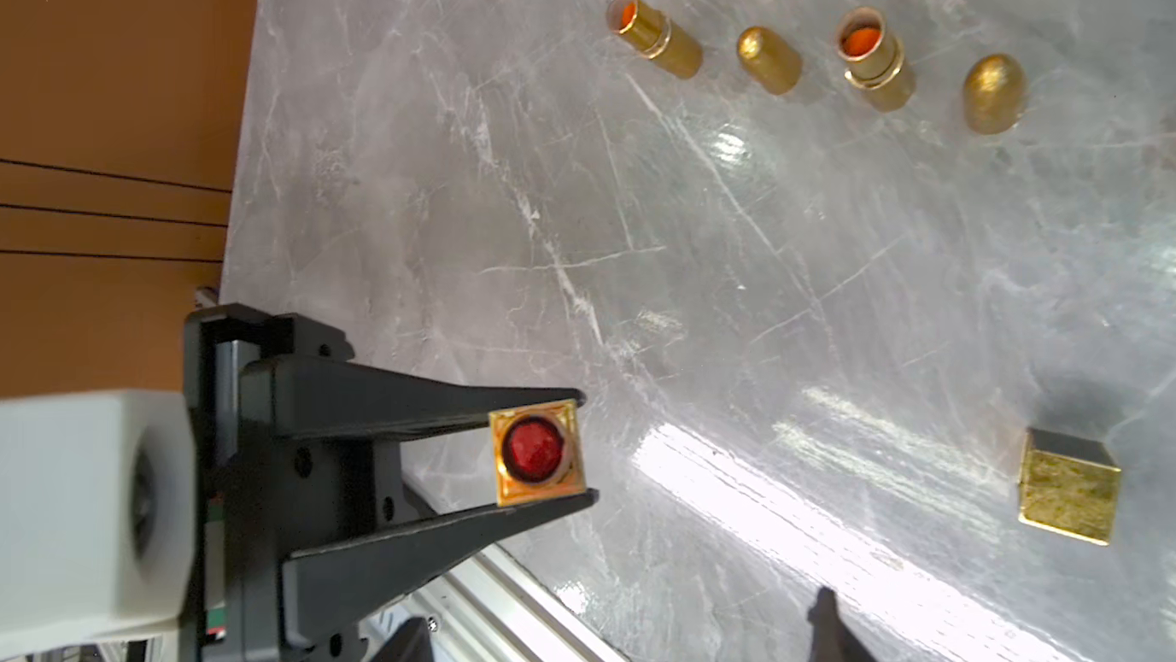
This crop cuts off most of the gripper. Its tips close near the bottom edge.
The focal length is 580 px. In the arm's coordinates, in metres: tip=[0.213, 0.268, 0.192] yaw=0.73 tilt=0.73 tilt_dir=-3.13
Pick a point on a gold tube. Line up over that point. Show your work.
Gold tube: pixel (773, 63)
Spot straight below the gripper: (864, 446)
Error right in the image ≈ -0.032 m
Error up in the image ≈ 0.151 m
Image right, in the arm's axes = (cos(yaw), sin(yaw)) = (cos(0.73), sin(0.73)) = (0.745, 0.667)
Image up, in the arm's axes = (-sin(yaw), cos(yaw)) = (-0.667, 0.745)
Move = error right × image right + error up × image up = -0.032 × (0.745, 0.667) + 0.151 × (-0.667, 0.745) = (-0.125, 0.091) m
New position = tip + move = (0.213, 0.268) + (-0.125, 0.091) = (0.088, 0.359) m
Distance to move = √((-0.125)² + 0.091²) = 0.155 m
Lined up to begin with (within 0.02 m)? 0.155 ≥ 0.02, so no
